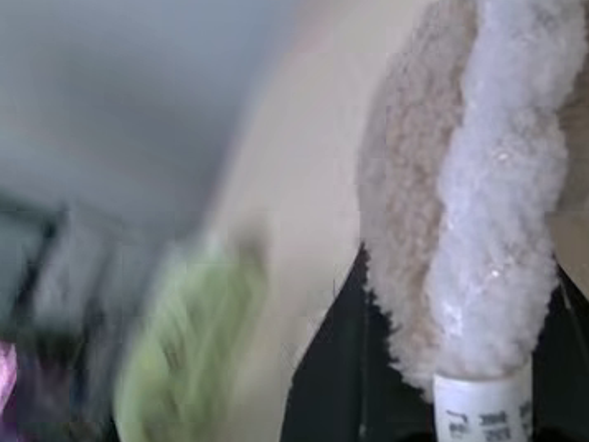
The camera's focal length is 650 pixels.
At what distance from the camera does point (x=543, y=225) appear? 5.6 cm
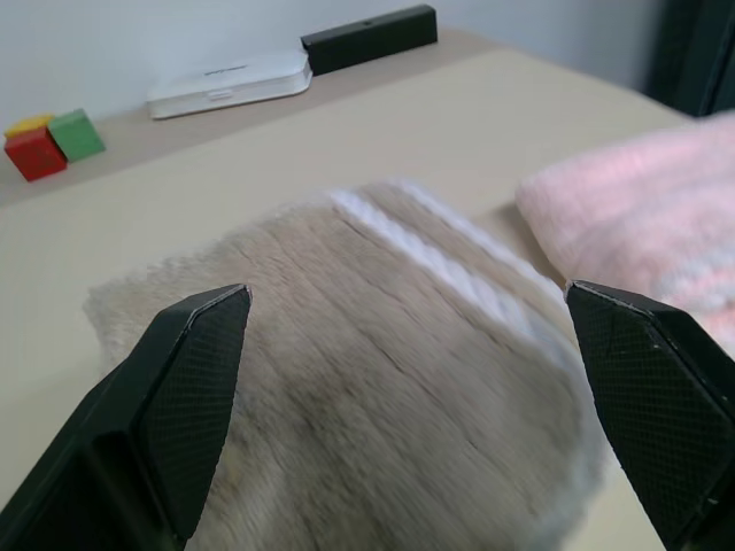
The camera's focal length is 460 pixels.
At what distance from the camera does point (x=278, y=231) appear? 14.6 cm
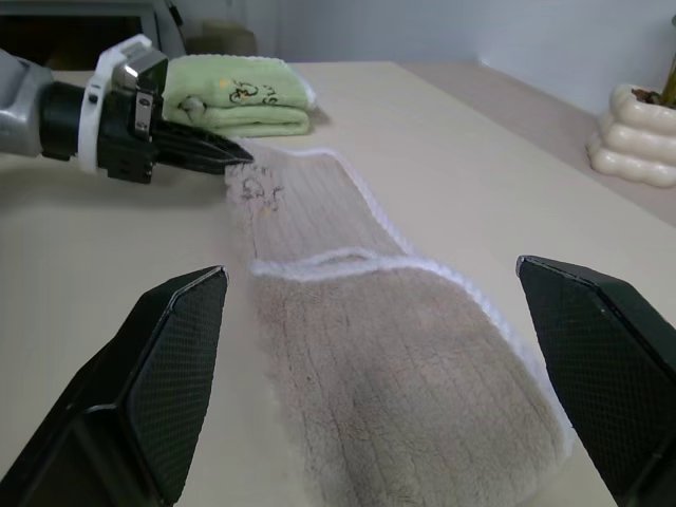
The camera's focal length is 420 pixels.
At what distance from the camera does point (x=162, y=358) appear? 6.6 cm
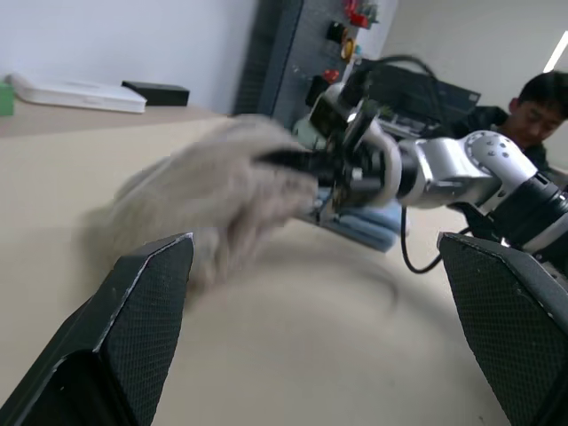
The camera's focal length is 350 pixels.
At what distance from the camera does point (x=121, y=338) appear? 6.2 cm
